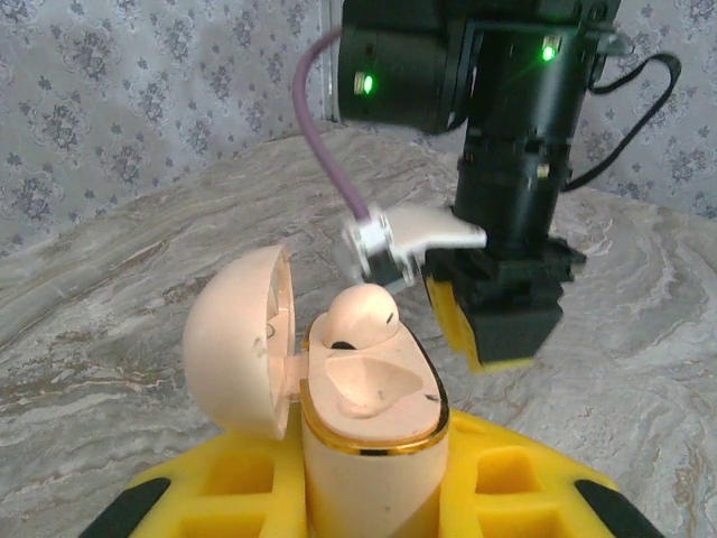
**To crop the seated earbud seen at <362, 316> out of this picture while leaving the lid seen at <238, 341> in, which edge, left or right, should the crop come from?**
Right

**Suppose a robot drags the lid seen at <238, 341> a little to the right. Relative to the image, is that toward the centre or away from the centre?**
Toward the centre

